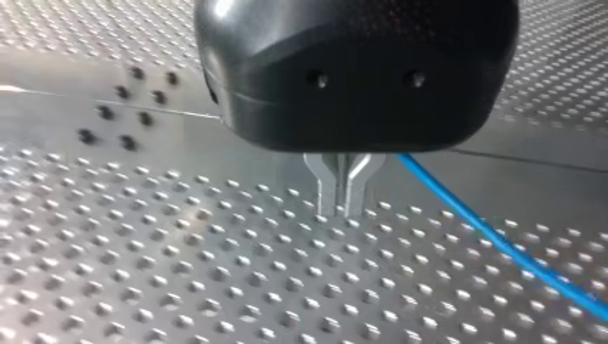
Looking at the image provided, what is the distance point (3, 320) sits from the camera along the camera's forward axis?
207 millimetres

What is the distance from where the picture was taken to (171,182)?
0.926 ft

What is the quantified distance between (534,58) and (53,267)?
0.468m

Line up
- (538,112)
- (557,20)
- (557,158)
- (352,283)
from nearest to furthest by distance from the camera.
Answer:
1. (352,283)
2. (557,158)
3. (538,112)
4. (557,20)

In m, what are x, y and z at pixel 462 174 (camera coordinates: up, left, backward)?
(0.008, -0.110, -0.311)

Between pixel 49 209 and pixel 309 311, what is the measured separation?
0.165m

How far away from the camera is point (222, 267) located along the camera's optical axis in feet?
0.781

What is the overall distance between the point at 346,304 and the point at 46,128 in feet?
0.810

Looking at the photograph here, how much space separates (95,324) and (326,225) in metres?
0.133

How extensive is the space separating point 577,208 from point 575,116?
0.409 feet

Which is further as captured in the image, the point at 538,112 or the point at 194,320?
the point at 538,112

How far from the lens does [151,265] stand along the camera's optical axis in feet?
0.773

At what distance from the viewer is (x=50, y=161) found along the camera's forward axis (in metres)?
0.288

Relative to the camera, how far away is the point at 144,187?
0.911 ft

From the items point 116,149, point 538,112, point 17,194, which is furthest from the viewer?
point 538,112

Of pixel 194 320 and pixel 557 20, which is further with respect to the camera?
pixel 557 20

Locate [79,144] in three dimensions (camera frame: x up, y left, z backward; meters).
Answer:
(0.029, 0.159, -0.303)

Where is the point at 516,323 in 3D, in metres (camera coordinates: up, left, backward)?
(-0.071, -0.108, -0.227)

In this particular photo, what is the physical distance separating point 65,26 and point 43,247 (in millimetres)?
285

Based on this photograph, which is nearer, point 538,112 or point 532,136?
point 532,136

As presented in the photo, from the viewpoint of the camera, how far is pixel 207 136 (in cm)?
32.0

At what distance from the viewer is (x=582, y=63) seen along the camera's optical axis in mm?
456

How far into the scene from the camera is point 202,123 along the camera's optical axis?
0.331 meters
